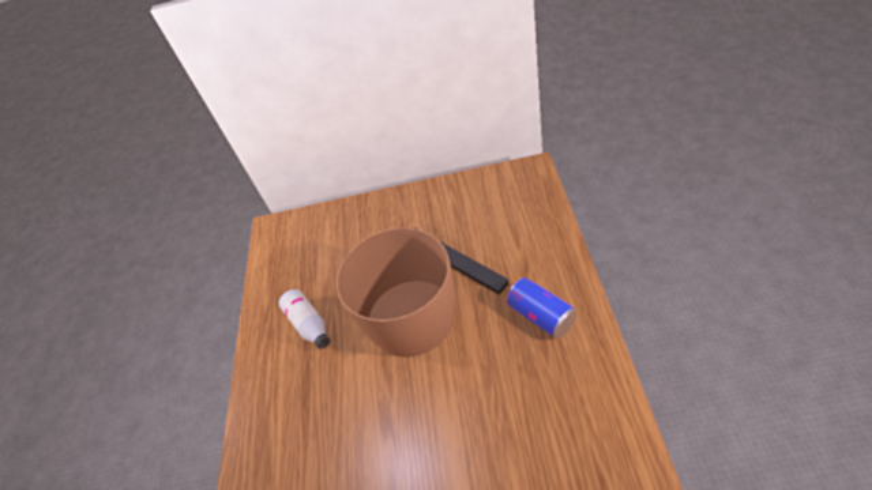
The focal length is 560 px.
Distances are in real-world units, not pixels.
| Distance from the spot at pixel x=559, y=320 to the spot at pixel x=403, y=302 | 32.9cm |
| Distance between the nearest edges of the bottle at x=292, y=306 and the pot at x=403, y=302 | 7.0cm |
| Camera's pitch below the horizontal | 49° |
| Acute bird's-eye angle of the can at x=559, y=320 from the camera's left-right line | 46° |
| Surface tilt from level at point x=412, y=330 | 86° |
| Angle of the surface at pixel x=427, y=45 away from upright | 0° |
